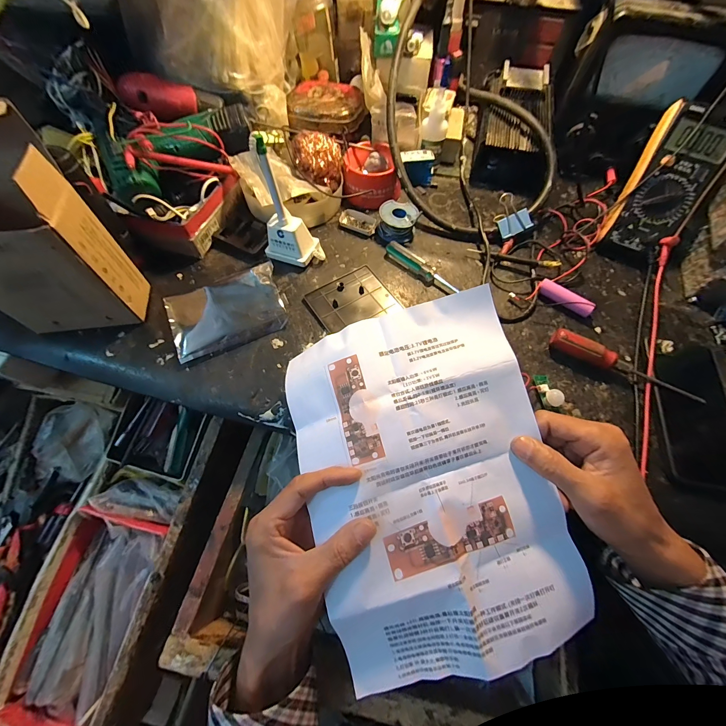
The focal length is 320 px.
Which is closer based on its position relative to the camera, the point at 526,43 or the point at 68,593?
the point at 68,593

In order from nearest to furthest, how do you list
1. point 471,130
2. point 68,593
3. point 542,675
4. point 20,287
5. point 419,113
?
1. point 20,287
2. point 542,675
3. point 68,593
4. point 419,113
5. point 471,130

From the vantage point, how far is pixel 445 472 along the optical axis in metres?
0.266

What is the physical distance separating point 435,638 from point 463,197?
1.757 feet

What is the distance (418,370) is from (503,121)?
436 mm

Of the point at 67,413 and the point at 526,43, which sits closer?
the point at 67,413

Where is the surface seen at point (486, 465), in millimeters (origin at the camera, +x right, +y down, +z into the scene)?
(105, 86, 271)

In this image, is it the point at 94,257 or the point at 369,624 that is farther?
the point at 94,257

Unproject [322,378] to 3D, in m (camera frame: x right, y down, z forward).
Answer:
(-0.036, 0.014, 0.286)

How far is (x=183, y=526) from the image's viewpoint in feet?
1.208

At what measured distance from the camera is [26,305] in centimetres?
31.3

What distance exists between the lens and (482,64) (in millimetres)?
532

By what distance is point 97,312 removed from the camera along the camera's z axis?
1.105ft

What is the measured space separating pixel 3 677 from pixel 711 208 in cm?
97.9

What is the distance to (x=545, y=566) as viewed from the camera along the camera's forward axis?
0.847ft

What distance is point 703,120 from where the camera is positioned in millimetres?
373

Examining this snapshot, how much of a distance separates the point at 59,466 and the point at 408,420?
1.497ft

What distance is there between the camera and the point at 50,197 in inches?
9.94

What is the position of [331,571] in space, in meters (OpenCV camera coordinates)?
(-0.023, 0.151, 0.231)

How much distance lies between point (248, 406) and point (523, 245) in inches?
16.47

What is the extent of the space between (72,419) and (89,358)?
0.420ft

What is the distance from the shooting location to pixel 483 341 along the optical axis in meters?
0.285

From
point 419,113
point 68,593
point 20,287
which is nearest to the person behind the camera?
point 20,287
